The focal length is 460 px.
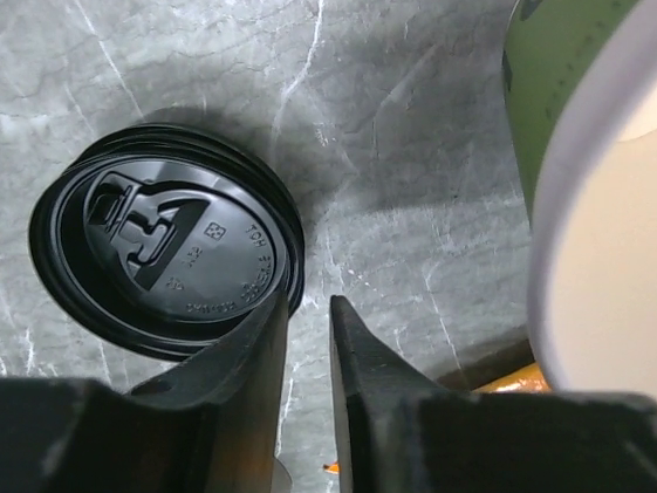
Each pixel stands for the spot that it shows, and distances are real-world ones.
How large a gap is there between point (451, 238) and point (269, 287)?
0.236ft

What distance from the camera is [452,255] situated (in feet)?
0.596

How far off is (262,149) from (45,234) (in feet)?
0.260

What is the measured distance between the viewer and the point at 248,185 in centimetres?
14.8

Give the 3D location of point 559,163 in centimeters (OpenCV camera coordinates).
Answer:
(2.3, -0.8, 4.5)

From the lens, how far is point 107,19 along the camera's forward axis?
0.149 m

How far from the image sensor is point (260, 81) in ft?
0.504

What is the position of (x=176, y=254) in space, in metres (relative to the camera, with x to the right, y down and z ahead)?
(-0.055, 0.003, 0.164)

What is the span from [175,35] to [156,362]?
0.561ft

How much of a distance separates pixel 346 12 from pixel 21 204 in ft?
0.532

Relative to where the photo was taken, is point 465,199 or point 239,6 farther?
point 465,199

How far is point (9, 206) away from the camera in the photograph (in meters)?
0.201

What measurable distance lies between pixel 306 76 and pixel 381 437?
0.441ft

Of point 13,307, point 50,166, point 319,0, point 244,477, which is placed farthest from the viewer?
point 13,307

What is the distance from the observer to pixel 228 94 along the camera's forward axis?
0.517ft

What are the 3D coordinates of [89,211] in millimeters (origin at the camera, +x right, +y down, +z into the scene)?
(-82, -12, 156)

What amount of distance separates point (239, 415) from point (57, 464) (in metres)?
0.037

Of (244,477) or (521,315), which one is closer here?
(244,477)

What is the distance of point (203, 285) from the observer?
0.172 meters

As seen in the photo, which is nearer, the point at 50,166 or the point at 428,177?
the point at 428,177

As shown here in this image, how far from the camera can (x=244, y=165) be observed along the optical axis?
15.1cm

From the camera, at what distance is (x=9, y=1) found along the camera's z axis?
15.1 cm

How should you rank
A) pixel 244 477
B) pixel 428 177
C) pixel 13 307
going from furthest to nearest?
pixel 13 307, pixel 428 177, pixel 244 477
